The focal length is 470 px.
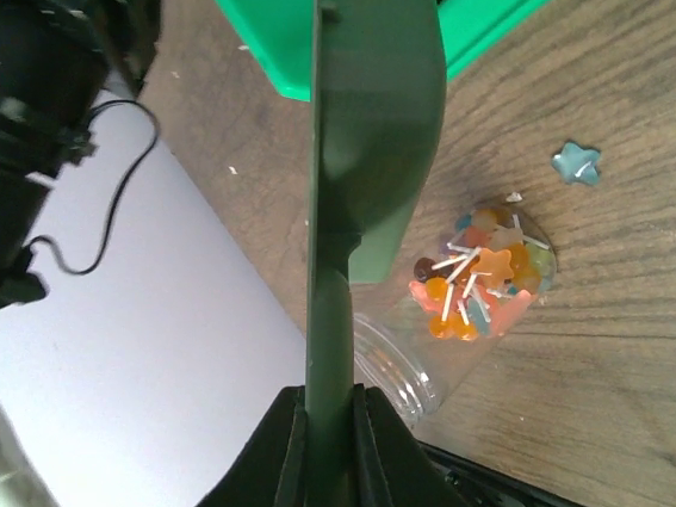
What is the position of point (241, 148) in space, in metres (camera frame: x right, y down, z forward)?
(-0.104, -0.113, 0.496)

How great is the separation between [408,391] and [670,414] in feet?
0.521

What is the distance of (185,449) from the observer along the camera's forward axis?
2.324 feet

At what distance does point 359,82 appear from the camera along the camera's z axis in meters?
0.080

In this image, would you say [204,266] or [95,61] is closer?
[95,61]

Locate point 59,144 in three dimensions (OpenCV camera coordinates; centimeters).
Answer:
(-11.3, -4.4, 18.3)

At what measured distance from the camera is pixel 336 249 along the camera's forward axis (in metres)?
0.099

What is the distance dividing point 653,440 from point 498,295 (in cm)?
14.4

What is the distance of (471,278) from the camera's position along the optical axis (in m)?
0.243

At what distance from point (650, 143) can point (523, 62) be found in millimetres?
60

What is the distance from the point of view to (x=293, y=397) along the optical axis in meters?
0.084

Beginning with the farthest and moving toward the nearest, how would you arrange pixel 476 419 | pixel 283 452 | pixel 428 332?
1. pixel 476 419
2. pixel 428 332
3. pixel 283 452

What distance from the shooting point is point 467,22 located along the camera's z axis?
156 millimetres

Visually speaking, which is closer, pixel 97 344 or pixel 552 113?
pixel 552 113

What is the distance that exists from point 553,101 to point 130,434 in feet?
2.326

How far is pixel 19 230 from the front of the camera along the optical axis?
18.3 centimetres

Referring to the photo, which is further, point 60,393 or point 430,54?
point 60,393

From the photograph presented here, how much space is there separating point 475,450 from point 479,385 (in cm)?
13.0

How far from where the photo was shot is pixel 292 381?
0.789 metres

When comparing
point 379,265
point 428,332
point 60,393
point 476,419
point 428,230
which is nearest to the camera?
point 379,265

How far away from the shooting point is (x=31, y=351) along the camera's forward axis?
64.6 cm

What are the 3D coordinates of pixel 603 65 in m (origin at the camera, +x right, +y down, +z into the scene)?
(0.101, -0.072, 0.177)

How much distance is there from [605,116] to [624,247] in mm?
65
